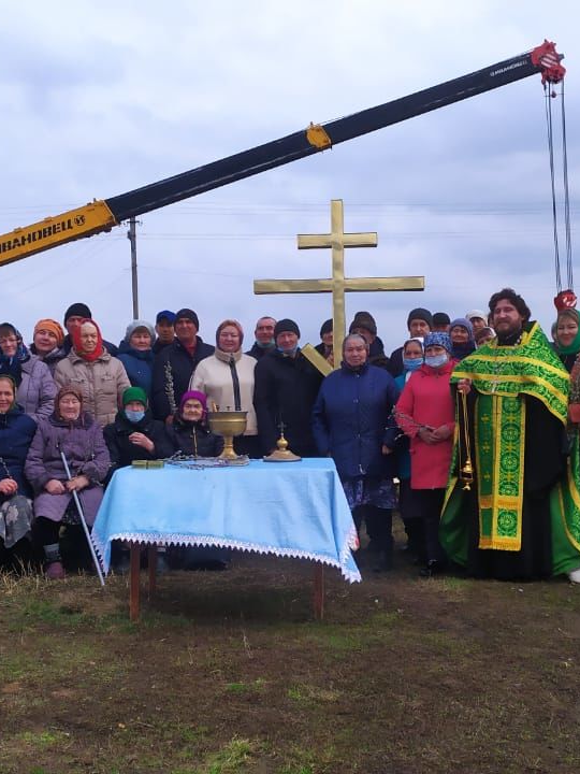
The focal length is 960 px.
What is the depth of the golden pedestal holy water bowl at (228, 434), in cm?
578.5
